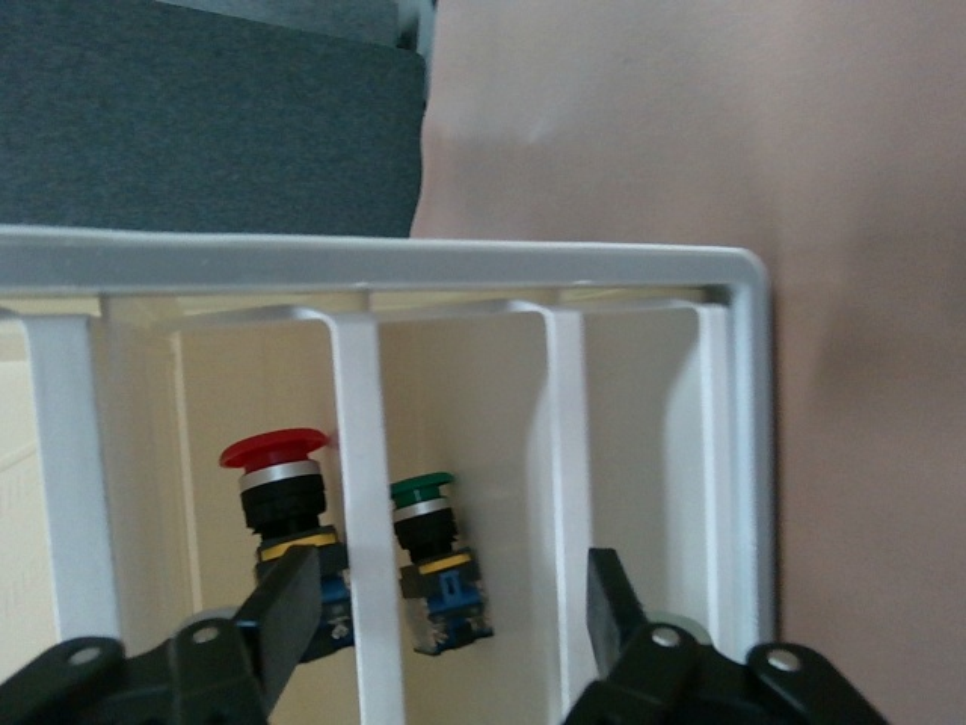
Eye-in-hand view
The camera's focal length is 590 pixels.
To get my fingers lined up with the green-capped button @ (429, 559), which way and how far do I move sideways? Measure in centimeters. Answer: 1.5cm left
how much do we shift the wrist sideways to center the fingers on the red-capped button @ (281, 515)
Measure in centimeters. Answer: 6.5cm left
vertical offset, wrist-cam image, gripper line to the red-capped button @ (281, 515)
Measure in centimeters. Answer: 0.4cm up
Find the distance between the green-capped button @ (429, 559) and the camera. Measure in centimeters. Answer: 25.4cm
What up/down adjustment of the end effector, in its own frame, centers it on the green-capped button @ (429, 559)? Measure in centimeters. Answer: 2.8cm down
